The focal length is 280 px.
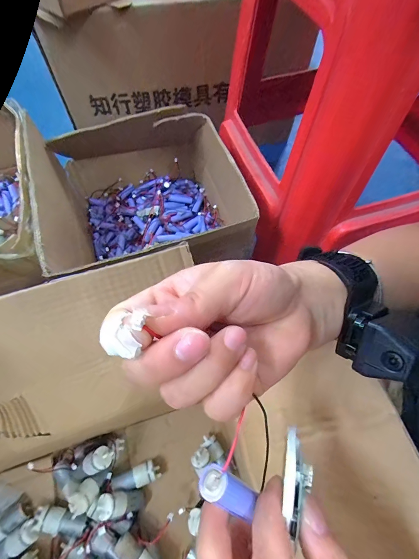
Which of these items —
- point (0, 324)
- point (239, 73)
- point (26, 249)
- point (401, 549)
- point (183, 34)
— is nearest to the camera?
point (401, 549)

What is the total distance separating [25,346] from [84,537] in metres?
0.288

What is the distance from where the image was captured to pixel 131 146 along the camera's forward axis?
605 millimetres

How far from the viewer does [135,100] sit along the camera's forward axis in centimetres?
61.3

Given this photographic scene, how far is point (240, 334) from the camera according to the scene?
0.400 ft

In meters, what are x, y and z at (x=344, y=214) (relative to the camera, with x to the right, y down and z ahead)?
(0.199, -0.096, 0.413)

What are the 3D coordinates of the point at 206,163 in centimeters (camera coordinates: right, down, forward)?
(-0.6, -23.7, 57.3)

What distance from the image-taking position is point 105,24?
19.00 inches

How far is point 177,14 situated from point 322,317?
0.579 metres

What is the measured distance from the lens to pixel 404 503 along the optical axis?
7.54 inches

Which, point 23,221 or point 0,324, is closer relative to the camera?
point 0,324

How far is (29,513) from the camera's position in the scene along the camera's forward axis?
0.371m

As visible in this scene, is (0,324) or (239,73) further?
(239,73)

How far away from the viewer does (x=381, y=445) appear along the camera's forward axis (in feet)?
0.683

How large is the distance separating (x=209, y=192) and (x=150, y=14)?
12.21 inches

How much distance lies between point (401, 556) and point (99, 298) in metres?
0.297

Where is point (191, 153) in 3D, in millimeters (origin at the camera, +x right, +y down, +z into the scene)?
(-38, -262, 582)

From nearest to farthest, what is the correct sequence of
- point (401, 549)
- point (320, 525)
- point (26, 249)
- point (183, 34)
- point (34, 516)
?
point (320, 525) → point (401, 549) → point (26, 249) → point (34, 516) → point (183, 34)

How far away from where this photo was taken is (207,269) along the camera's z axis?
0.493 feet

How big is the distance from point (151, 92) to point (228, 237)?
45.9 cm

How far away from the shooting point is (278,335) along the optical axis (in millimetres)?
145

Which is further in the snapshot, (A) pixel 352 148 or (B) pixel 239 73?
(B) pixel 239 73

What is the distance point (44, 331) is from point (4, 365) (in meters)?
0.048
